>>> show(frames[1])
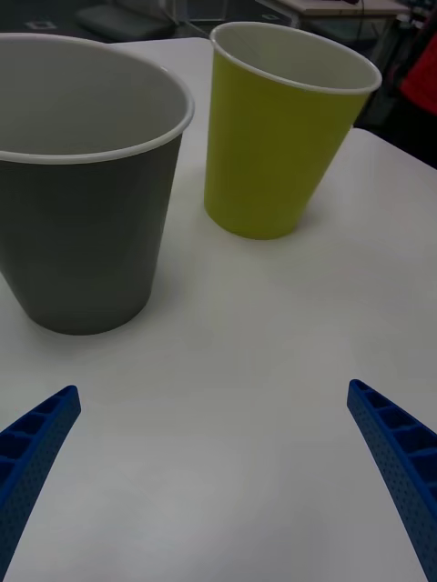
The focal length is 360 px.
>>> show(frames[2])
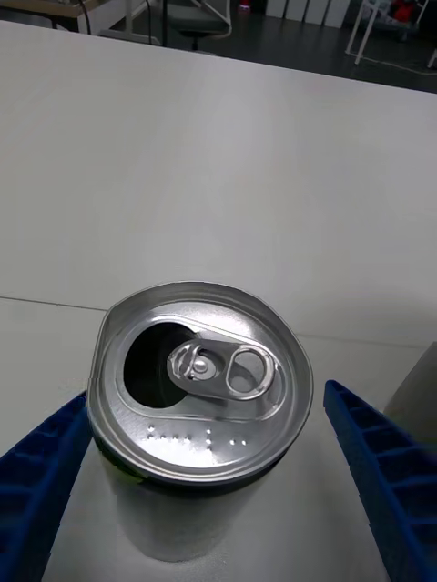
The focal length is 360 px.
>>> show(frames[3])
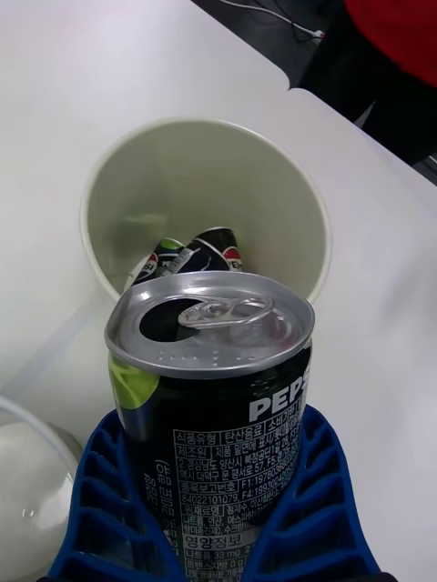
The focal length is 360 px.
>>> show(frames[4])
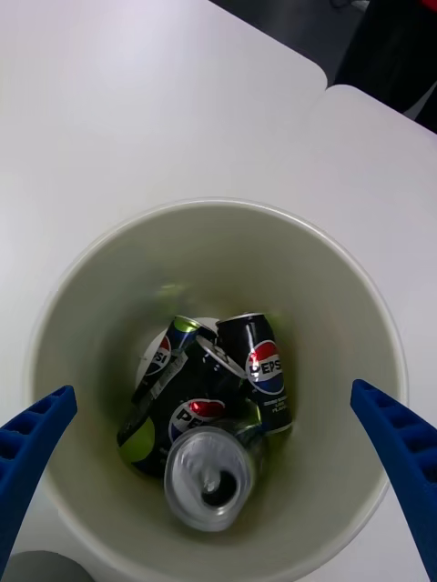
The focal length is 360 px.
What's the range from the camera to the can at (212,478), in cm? 23 cm
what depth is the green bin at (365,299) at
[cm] 22 cm
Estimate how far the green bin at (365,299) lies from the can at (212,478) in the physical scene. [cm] 15 cm
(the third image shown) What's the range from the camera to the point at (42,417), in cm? 41 cm
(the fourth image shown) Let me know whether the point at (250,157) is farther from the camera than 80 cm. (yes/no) no
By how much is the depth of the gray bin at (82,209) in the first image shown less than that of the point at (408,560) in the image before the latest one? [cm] 21 cm
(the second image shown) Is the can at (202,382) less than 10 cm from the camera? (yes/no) yes
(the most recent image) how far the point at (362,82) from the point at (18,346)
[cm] 75 cm
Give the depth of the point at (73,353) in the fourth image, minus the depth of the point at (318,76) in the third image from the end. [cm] -42 cm
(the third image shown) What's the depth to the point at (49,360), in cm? 44 cm
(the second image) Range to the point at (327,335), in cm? 23 cm
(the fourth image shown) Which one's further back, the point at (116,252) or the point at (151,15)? the point at (151,15)
